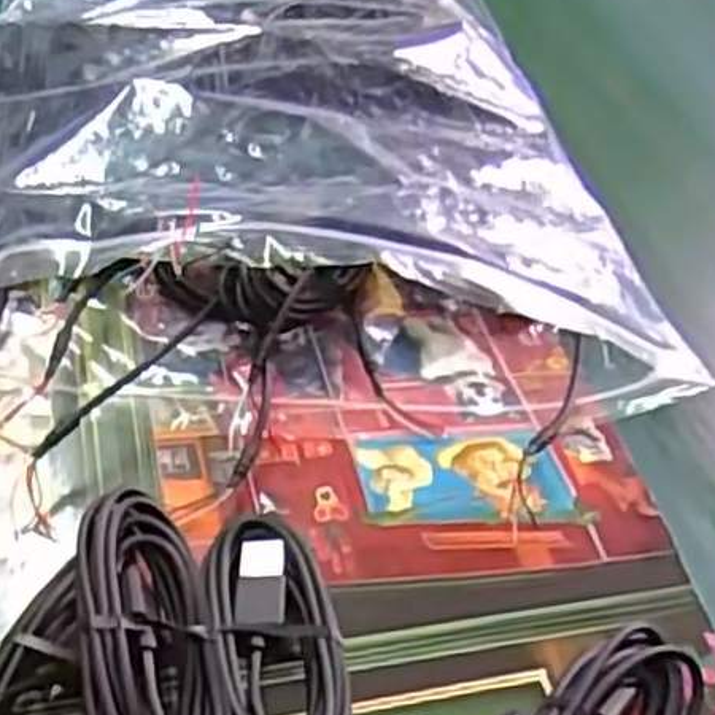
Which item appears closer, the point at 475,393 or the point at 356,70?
the point at 475,393

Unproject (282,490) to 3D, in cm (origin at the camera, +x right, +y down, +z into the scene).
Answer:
(-2.4, 4.1, 32.9)

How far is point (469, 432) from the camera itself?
0.356 meters

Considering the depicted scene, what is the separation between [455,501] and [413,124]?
14.8 cm

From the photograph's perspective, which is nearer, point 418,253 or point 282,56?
point 418,253

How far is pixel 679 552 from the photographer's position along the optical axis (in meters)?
0.332

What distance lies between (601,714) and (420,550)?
0.071m

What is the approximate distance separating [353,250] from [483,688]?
12.7 centimetres

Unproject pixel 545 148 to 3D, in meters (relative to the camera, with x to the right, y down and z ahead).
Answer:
(0.070, -0.080, 0.419)

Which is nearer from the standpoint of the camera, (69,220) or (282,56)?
(69,220)

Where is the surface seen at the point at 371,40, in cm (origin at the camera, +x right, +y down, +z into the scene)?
(0.5, -12.7, 42.9)

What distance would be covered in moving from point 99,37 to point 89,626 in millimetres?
258

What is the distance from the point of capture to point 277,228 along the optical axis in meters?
0.314

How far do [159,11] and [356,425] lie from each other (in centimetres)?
19.4

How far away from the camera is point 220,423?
13.54 inches

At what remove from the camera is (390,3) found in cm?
45.9

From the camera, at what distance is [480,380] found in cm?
37.7

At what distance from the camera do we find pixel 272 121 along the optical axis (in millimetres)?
371

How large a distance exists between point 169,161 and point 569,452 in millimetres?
162

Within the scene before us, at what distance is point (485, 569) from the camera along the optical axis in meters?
0.317

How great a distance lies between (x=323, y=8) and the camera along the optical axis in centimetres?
43.9

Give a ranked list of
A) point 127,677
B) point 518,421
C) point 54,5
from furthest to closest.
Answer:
point 54,5 → point 518,421 → point 127,677

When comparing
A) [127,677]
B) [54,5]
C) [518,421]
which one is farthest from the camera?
[54,5]
